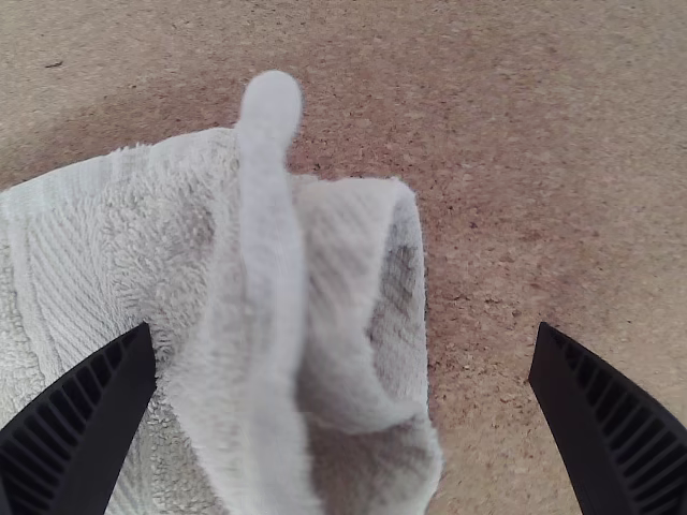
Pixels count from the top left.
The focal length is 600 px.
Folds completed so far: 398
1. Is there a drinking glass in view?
No
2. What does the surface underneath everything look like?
It is a brown, speckled surface that looks like cork or particle board.
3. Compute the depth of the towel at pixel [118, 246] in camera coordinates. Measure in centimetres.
12.9
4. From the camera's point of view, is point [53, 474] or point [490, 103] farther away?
point [490, 103]
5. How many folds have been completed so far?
So far, 398 folds have been completed.
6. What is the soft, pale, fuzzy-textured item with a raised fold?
A towel or cloth
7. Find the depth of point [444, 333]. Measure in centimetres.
12.9
